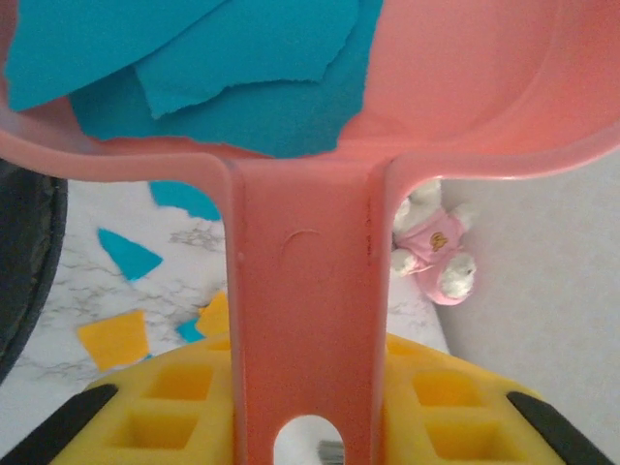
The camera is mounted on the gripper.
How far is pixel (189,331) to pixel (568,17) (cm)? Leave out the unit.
40.1
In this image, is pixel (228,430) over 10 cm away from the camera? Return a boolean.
False
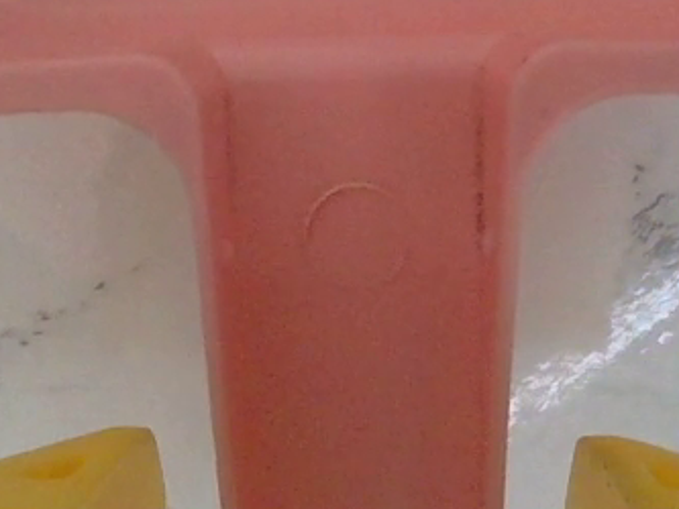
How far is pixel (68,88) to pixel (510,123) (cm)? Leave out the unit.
3.6
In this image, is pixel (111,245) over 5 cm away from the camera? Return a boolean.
True
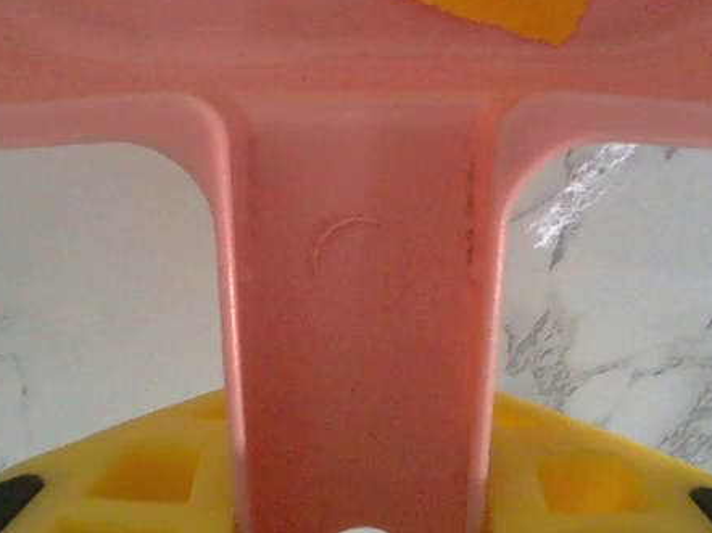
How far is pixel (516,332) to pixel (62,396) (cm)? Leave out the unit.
9.9
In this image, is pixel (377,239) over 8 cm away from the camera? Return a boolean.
False
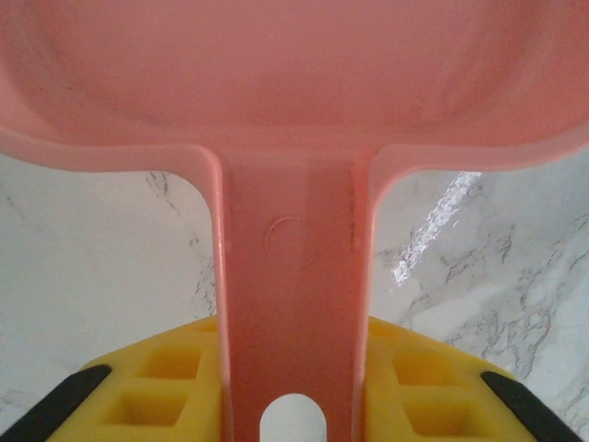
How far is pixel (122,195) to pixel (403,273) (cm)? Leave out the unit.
11.6
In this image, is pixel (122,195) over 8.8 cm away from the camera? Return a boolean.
True
